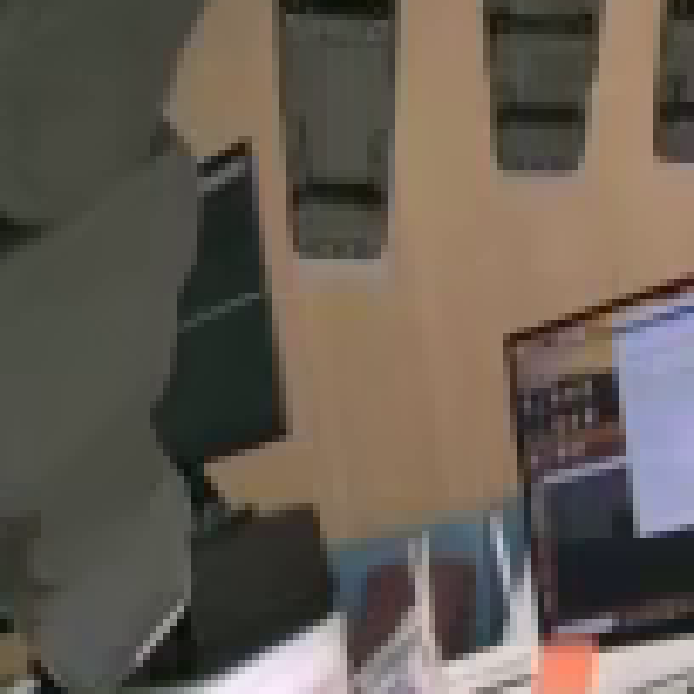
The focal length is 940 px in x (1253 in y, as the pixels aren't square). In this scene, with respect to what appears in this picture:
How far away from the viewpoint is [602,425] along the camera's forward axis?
1.137 m

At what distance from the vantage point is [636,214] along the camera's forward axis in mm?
2805

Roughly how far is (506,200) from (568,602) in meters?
1.948

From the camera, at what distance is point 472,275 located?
302.2 centimetres

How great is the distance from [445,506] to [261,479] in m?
0.681

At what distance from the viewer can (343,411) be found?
3.206 metres

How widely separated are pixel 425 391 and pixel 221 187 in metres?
1.751

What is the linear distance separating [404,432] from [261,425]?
1767 mm

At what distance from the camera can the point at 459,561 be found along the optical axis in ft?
8.783

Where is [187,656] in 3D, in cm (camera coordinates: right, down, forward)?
(-21.4, 31.8, 128.2)

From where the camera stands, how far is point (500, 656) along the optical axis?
149.8cm

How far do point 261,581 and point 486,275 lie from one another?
5.795ft

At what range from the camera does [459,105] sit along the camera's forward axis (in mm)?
3056

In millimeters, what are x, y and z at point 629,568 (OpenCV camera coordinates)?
(346, 204, 1100)

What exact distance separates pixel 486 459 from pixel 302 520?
62.64 inches

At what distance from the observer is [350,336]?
3201 millimetres

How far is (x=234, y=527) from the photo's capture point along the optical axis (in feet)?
4.648

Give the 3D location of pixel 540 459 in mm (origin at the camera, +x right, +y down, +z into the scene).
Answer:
(249, 109, 1177)
